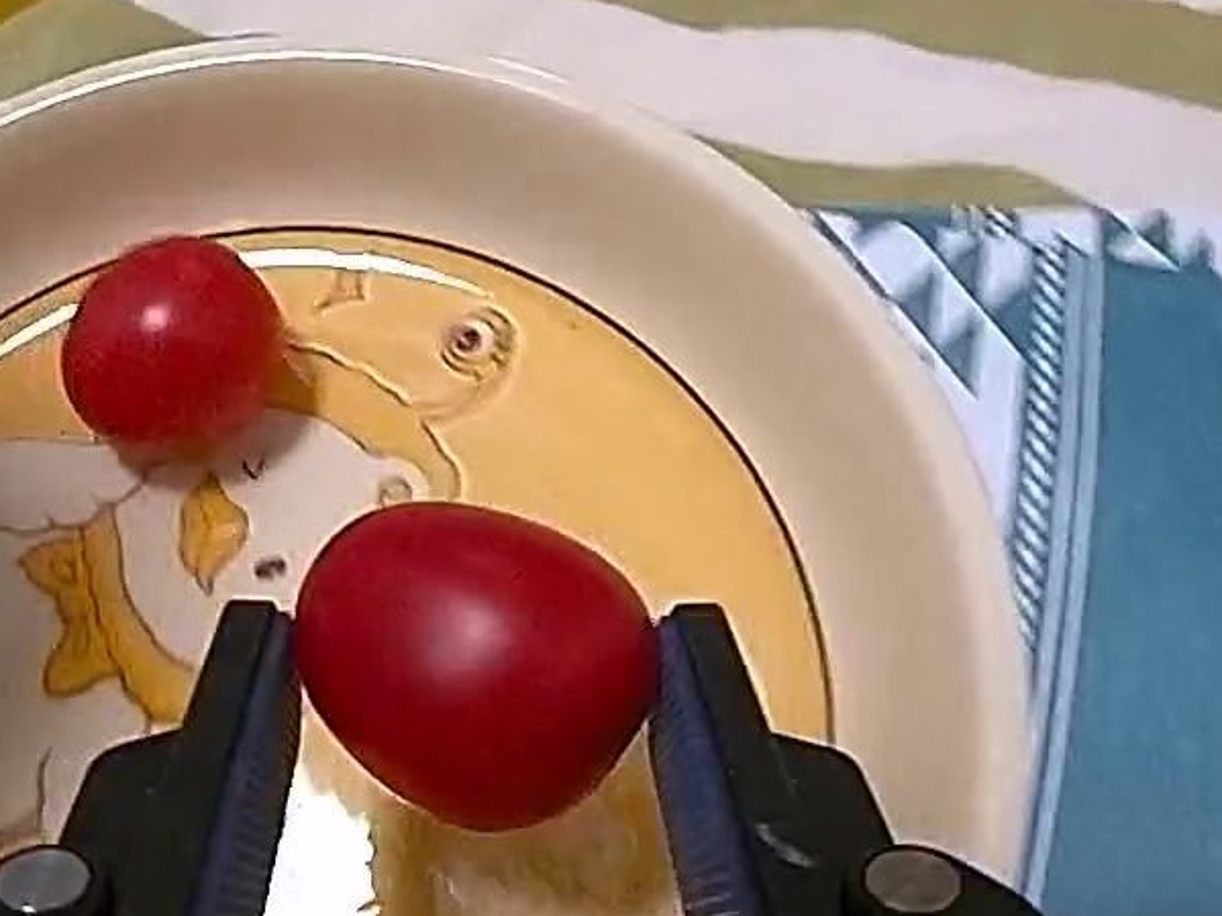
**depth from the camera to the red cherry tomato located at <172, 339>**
17.2 cm

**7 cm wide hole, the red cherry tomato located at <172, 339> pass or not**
yes

